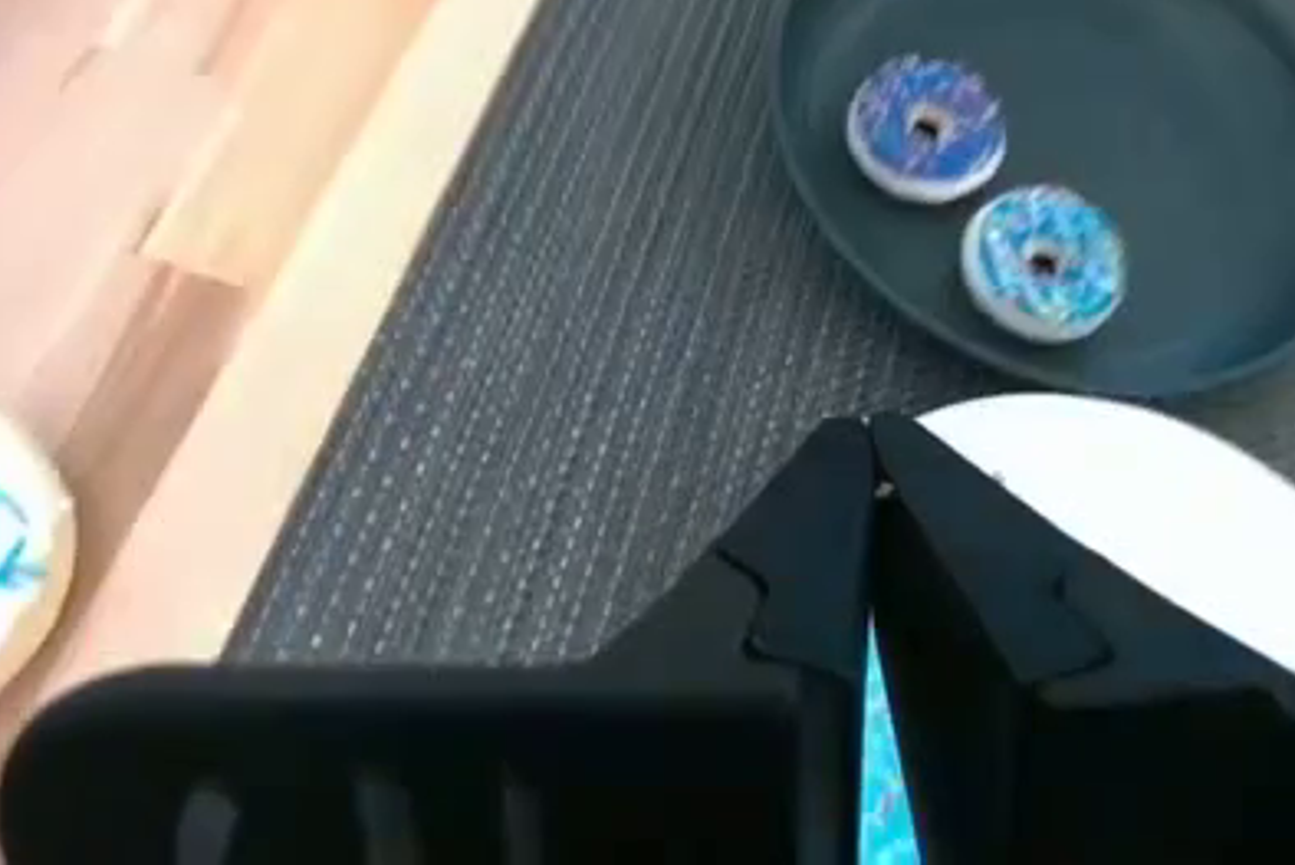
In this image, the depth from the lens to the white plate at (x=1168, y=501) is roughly 295 mm.
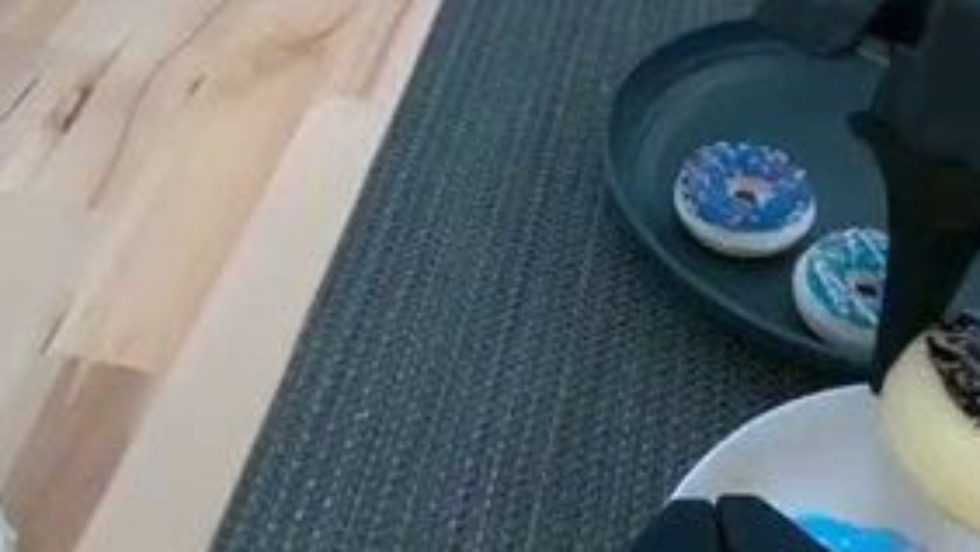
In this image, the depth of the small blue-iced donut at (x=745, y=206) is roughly 392 mm.
